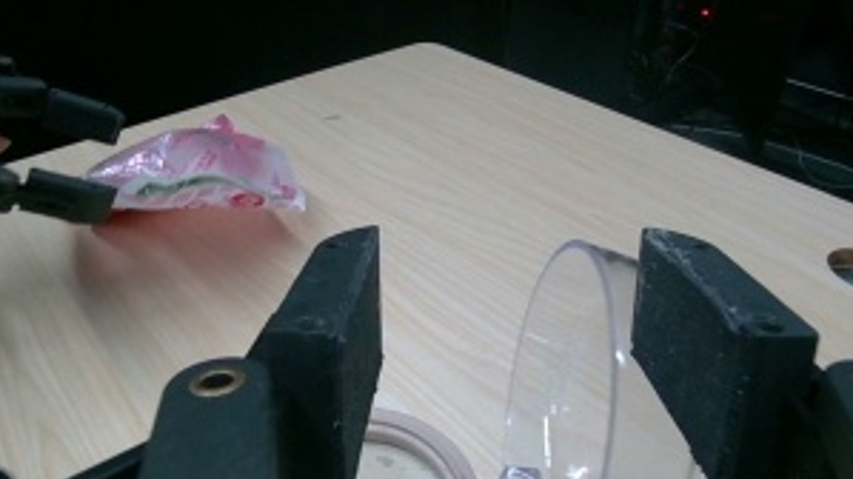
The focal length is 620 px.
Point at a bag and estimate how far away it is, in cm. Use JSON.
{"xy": [201, 175], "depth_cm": 42.1}
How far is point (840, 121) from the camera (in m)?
1.922
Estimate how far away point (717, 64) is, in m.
1.929
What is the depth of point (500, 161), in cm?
53.4
